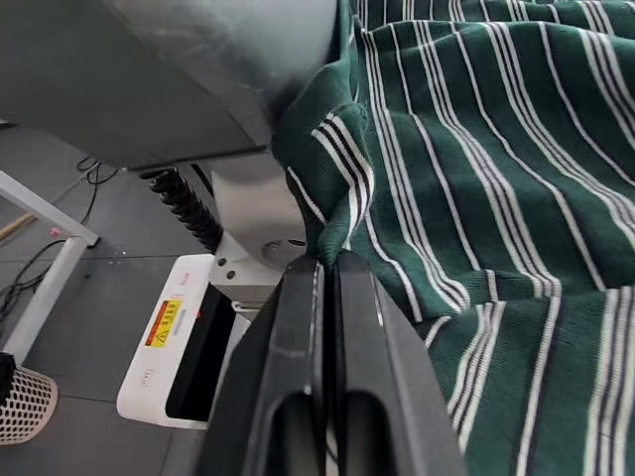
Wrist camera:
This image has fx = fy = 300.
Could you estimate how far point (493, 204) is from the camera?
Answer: 12.7 centimeters
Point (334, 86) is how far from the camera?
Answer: 10.3 centimeters
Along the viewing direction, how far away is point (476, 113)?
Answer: 16.1 centimeters
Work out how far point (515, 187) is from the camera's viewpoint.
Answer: 12.9 centimeters
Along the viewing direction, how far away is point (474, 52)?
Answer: 16.8 centimeters
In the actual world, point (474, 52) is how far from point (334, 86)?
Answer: 11.7 centimeters
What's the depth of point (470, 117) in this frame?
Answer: 16.1 centimeters
